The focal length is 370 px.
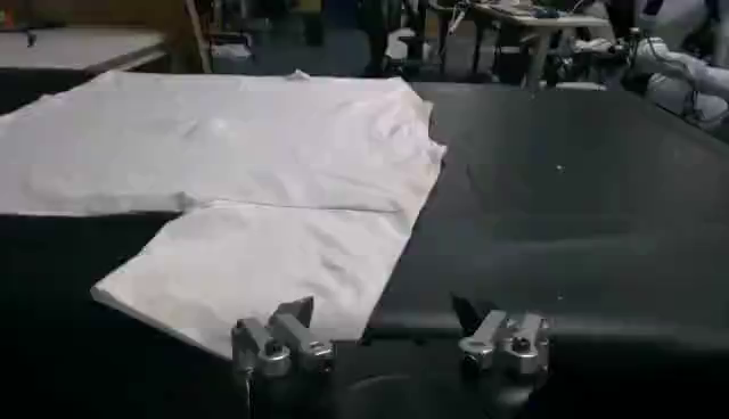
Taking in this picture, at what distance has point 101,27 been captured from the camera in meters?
1.425

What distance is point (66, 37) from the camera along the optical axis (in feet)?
4.310

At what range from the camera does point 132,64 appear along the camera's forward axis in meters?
1.049

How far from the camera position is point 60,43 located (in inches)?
48.24

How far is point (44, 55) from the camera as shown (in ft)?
3.540
